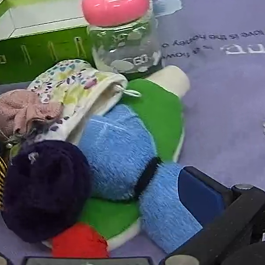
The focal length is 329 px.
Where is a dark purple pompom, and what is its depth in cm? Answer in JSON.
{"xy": [45, 190], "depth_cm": 17.6}
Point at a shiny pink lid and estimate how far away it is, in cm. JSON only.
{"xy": [114, 0], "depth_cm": 28.6}
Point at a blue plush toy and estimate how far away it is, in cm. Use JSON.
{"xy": [119, 158], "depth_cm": 20.8}
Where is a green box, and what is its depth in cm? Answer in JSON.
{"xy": [39, 56], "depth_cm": 42.5}
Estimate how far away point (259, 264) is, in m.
0.051
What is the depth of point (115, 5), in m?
0.286
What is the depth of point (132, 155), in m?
0.208
